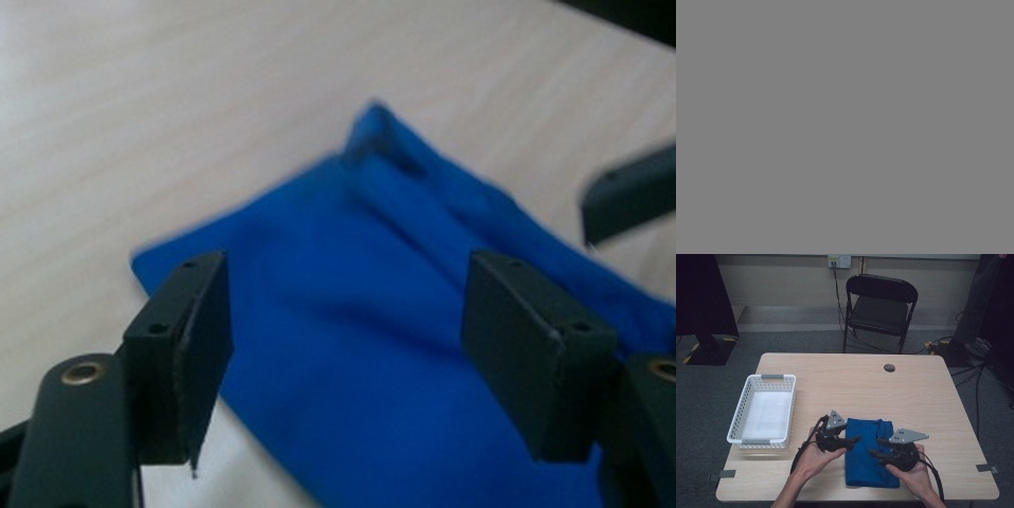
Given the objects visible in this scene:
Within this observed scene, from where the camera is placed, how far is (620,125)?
1.001 feet

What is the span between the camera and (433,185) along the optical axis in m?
0.22

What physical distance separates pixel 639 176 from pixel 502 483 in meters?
0.10

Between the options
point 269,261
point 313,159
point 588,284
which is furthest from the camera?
point 313,159

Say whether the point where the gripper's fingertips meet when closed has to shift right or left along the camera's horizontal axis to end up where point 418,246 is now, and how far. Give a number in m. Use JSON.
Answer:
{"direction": "right", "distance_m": 0.034}

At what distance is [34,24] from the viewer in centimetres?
27.3

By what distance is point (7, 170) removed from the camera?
19.7cm

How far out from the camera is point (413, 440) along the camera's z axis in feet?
0.50

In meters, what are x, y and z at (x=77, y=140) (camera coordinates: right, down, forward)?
(-0.128, -0.056, 0.215)

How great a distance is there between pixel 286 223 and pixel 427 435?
0.10 m

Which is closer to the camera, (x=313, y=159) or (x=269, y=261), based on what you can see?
(x=269, y=261)

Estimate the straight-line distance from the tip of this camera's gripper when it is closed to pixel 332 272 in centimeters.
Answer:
7.4

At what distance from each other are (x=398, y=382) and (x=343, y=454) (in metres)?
0.03

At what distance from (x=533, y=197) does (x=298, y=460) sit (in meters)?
0.18

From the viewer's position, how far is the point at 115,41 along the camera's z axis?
27.5 centimetres

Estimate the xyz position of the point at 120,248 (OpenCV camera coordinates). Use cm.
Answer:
(-8.9, -0.2, 18.2)

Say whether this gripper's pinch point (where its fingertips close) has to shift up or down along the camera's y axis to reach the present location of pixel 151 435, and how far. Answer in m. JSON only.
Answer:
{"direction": "down", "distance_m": 0.020}

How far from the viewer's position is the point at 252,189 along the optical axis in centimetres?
21.6

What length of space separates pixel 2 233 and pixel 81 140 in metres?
0.06

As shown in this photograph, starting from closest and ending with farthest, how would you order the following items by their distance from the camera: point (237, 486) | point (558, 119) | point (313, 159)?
point (237, 486)
point (313, 159)
point (558, 119)

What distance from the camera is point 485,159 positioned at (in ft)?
0.85

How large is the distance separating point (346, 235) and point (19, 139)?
0.543ft

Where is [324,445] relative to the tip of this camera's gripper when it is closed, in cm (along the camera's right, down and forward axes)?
(-0.6, 5.4, 3.4)

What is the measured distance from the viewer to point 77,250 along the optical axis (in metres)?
0.18

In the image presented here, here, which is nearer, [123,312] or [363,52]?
[123,312]

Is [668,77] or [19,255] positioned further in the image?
[668,77]

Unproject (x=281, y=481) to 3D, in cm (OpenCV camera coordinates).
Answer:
(-1.8, 7.1, 14.1)
